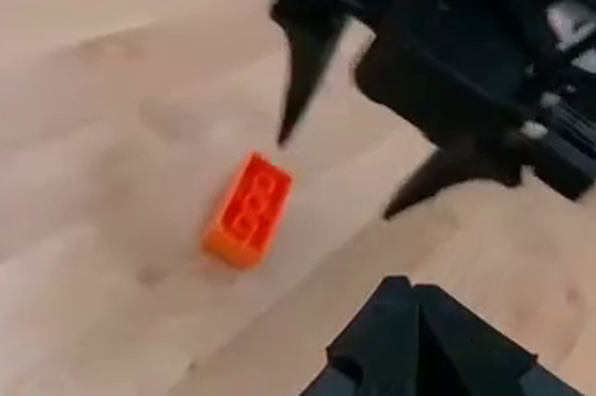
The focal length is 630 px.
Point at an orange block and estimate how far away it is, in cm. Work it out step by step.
Pixel: (247, 216)
Edge pixels: (226, 259), (273, 166)
Size in pixels = √((273 − 226)² + (259 − 166)²) = 104 px
Real size ≈ 6.4 cm
Distance from the camera = focal length × real size ÷ size in pixels = 630 × 6.4 ÷ 104 = 38.8 cm
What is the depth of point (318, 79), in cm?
29.3
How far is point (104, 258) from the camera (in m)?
0.316
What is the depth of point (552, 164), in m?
0.266
